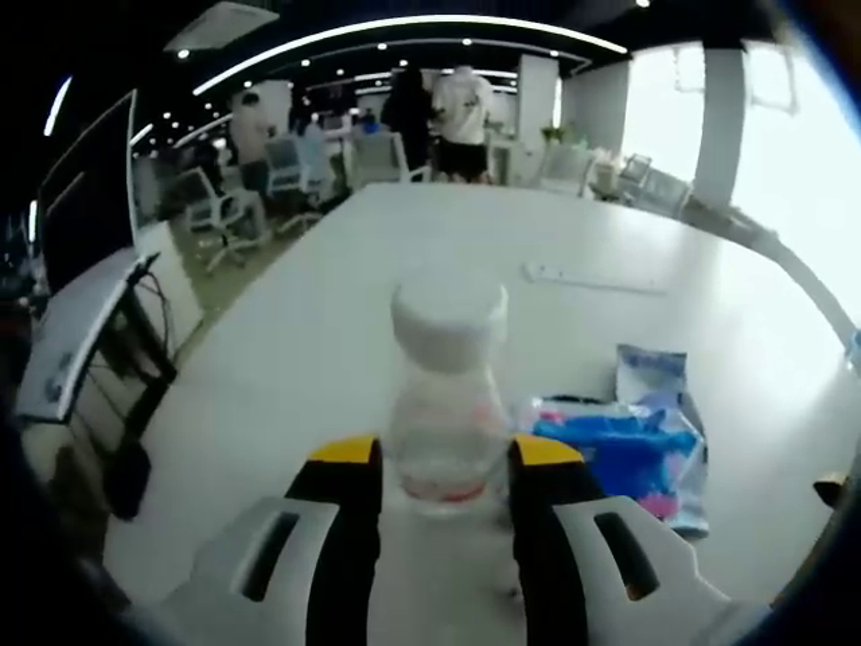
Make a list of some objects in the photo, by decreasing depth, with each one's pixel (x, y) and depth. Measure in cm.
- green potted plant: [550, 133]; 272.8 cm
- white office chair: [289, 159]; 196.2 cm
- white office chair: [380, 156]; 191.8 cm
- white office chair: [659, 193]; 178.8 cm
- white office chair: [564, 167]; 173.6 cm
- white power strip: [534, 271]; 43.3 cm
- blue plastic snack bag: [649, 447]; 14.0 cm

